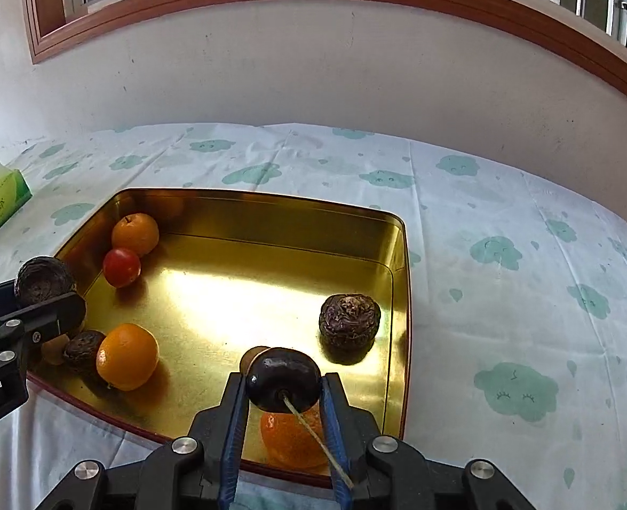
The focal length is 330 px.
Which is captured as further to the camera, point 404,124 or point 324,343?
point 404,124

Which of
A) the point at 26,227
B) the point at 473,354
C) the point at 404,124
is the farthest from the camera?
the point at 404,124

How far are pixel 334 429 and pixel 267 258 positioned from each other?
0.182m

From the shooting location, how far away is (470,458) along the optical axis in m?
0.144

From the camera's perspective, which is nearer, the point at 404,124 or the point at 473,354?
the point at 473,354

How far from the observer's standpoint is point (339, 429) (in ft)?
0.269

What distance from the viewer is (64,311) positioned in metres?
0.126

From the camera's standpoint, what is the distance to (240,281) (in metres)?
0.238

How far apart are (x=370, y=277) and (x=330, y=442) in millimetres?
169

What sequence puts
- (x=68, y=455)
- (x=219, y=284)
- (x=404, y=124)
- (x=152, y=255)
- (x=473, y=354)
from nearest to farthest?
(x=68, y=455), (x=473, y=354), (x=219, y=284), (x=152, y=255), (x=404, y=124)

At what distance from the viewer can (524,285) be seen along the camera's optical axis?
0.825 feet

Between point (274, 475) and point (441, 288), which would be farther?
point (441, 288)

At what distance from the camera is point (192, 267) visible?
0.809ft

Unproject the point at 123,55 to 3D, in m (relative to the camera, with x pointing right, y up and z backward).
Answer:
(-0.398, 0.462, -0.542)

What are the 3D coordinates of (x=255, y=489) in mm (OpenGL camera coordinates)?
(-27, -115, -131)

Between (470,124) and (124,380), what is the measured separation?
617mm

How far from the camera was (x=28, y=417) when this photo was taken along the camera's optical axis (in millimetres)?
136

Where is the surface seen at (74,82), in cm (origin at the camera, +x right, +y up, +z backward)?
(-58.1, 47.0, -58.8)

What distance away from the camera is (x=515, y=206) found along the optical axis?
35.3 cm

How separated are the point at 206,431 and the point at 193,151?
412 mm

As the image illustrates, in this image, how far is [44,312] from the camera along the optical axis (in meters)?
0.114

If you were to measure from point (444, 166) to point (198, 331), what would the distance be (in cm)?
36.5

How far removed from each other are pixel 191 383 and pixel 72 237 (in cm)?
14.4
